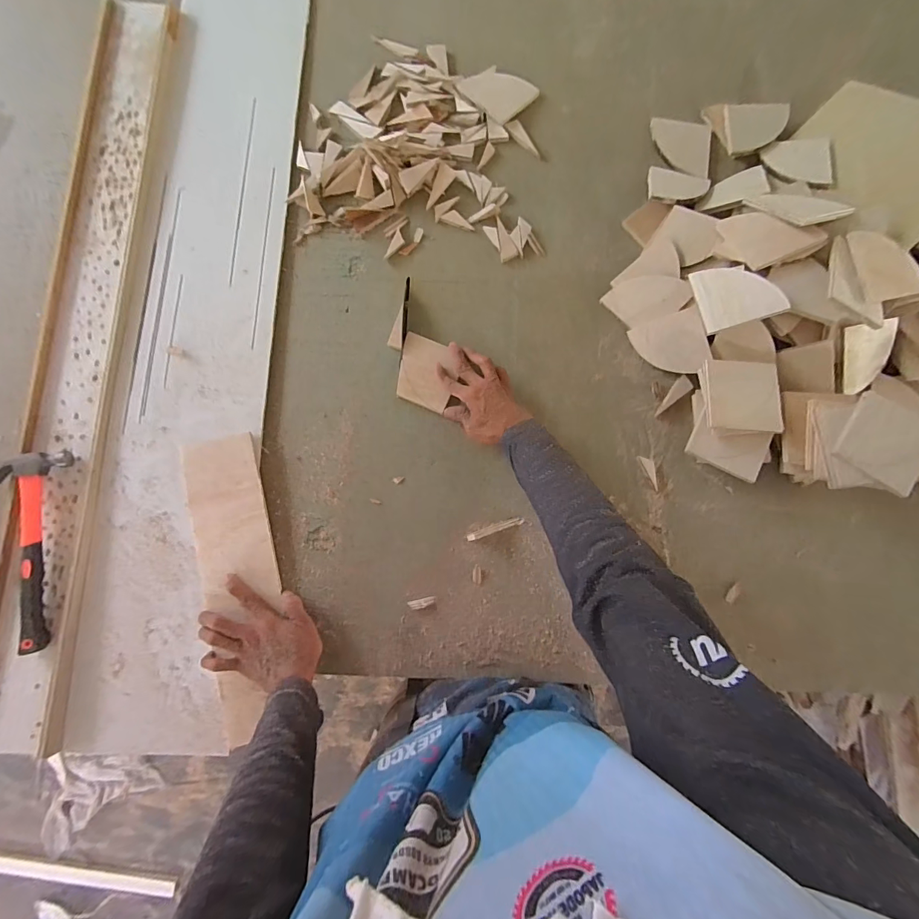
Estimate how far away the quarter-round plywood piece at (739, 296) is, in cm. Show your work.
Opposite edges: (702, 321), (786, 296)
Real span ~ 12.4 cm
Span in pixels = sqrt((786 - 702)**2 + (321 - 296)**2) = 88 px
Focal length ~ 410 px
Distance from the camera = focal length * real span / span in pixels = 410 * 12.4 / 88 = 57.8 cm
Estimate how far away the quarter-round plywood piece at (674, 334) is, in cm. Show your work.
Opposite edges: (633, 348), (702, 321)
Real span ~ 11.4 cm
Span in pixels = sqrt((702 - 633)**2 + (348 - 321)**2) = 74 px
Distance from the camera = focal length * real span / span in pixels = 410 * 11.4 / 74 = 63.2 cm
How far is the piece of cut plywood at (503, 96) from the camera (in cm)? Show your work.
Opposite edges: (461, 78), (511, 120)
Real span ~ 11.0 cm
Span in pixels = sqrt((511 - 461)**2 + (120 - 78)**2) = 65 px
Distance from the camera = focal length * real span / span in pixels = 410 * 11.0 / 65 = 69.4 cm
